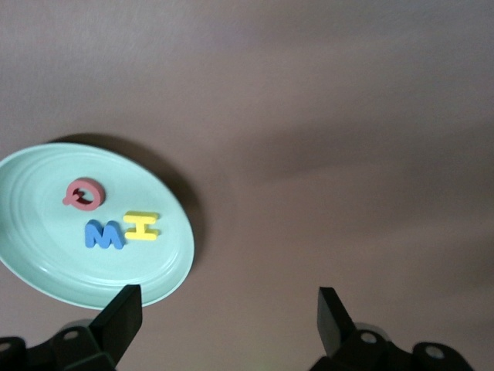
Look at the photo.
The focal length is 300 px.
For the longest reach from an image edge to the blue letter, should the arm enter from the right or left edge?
right
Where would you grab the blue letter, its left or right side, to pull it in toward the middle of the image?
right
